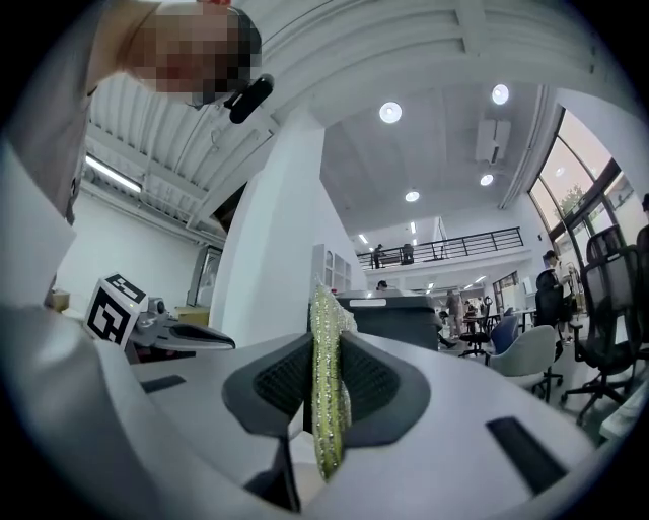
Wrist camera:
Estimate depth: the point at column 419, row 159. I need it in cm. Round it. Say it as you would aloud. -> Three hundred forty-three centimetres
How far into the scene is the point at column 408, row 179, counting from the camera? I need it in cm. Round it. Say it as you would aloud. -> Four hundred eight centimetres
How far is the point at column 339, row 373 from me, looking through this camera? I need it in cm. Round it. Say it as you would aloud. -> Nine centimetres
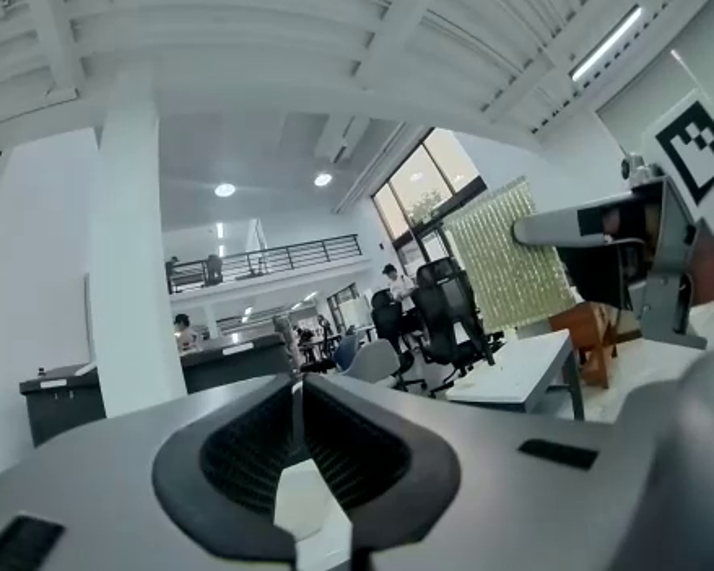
Estimate depth: the point at column 282, row 264. I need it in cm. Round it. Say it as you would aloud. -> Six hundred ten centimetres
How far into the scene is the point at column 327, row 135, counting from the camera? I need it in cm. Round it. Say it as you would aloud. -> Four hundred seventy centimetres
How far is the point at column 168, row 108 from me, looking through this camera? I need it in cm. Round it. Say it as you would aloud. -> Eighty-seven centimetres
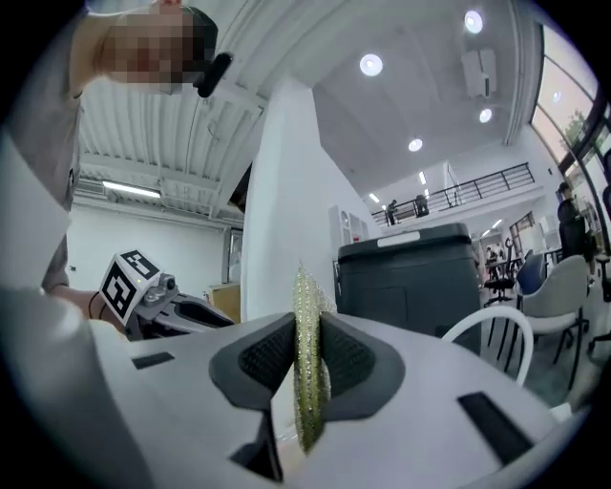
Estimate depth: the point at column 346, row 328. I need it in cm. Round it. Say it as you would aloud. -> Eight centimetres
How far into the scene is the point at column 366, row 304, counting from the camera? I need it in cm. Round it. Say it as you would aloud. -> Forty-seven centimetres
How far is the point at column 305, row 197 from me, looking through this camera? I need it in cm. Round it. Say it as you would aloud. -> Forty-nine centimetres
